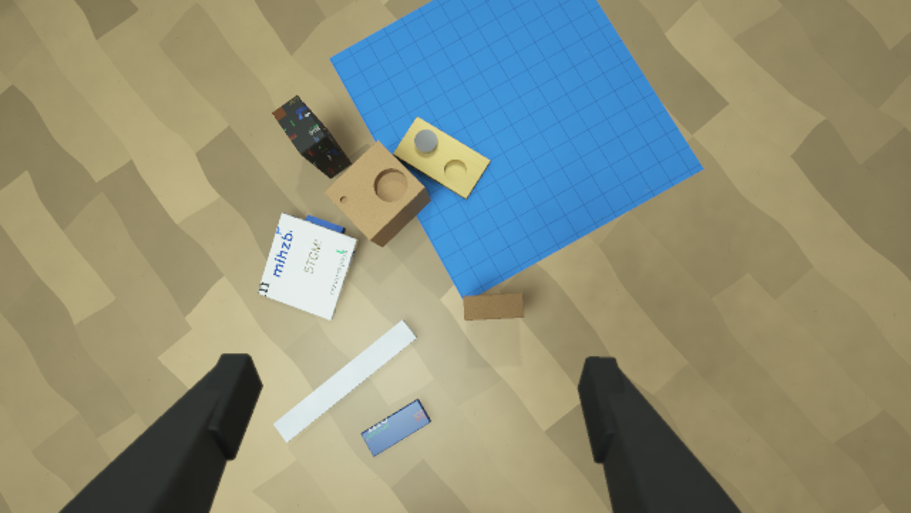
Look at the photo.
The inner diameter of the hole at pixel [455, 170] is 2.4 cm.
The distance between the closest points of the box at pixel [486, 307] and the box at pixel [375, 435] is 9.5 cm.
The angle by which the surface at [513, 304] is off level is 0°.
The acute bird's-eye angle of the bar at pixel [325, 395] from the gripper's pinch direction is 39°.
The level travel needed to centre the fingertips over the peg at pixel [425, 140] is 18.9 cm.
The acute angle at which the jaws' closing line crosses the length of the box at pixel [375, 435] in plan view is 32°.
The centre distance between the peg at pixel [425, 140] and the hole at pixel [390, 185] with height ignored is 6.4 cm.
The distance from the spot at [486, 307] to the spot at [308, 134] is 22.1 cm.
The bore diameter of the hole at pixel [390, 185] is 3.2 cm.
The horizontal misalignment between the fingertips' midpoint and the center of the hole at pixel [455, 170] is 15.5 cm.
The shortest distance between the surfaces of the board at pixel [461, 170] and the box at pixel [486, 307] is 10.1 cm.
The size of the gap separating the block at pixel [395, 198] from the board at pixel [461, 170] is 0.5 cm.
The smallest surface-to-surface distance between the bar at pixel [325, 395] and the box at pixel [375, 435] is 4.0 cm.
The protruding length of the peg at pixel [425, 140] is 0.8 cm.
